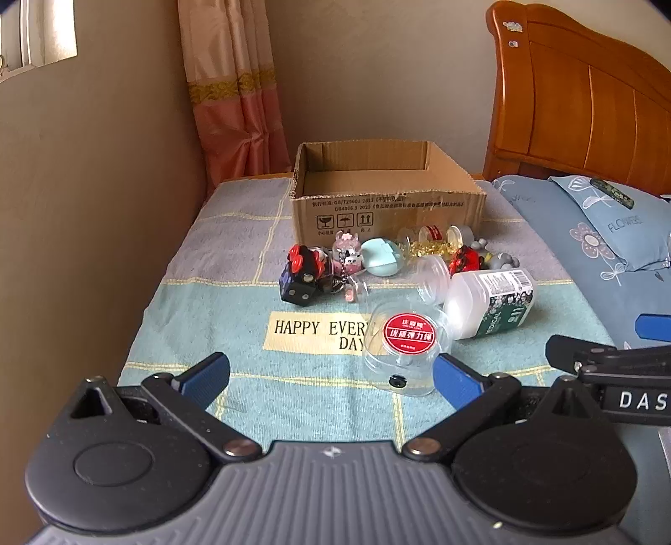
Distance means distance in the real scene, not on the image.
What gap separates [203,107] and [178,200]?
251 millimetres

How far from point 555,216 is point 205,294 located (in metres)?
0.830

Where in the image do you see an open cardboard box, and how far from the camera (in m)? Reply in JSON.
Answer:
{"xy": [388, 206], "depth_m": 0.361}

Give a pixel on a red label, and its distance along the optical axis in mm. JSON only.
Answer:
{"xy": [405, 348], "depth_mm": 238}

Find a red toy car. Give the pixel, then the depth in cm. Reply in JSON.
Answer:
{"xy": [466, 260], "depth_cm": 30.2}

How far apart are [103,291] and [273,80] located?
696mm

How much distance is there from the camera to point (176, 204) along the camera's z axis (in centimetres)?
71.6

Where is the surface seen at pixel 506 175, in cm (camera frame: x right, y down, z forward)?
(54.4, -33.4, 82.9)

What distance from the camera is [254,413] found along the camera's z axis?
0.781ft

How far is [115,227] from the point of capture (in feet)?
1.664

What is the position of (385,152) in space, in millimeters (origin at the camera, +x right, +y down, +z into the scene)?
(100, -244, 549)

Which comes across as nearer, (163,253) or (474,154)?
(163,253)

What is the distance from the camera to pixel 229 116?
0.685 m

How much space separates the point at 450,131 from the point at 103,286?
1119 millimetres

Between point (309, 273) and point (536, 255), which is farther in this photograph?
point (536, 255)

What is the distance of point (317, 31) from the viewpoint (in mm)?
771

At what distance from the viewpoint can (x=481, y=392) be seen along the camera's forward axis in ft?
0.299

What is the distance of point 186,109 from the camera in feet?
2.219

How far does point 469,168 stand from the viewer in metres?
1.040

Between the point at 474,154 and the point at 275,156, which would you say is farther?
the point at 474,154

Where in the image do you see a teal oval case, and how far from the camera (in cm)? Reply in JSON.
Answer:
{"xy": [380, 257], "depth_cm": 35.5}

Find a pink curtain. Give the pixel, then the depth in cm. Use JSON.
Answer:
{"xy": [235, 92], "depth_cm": 64.1}
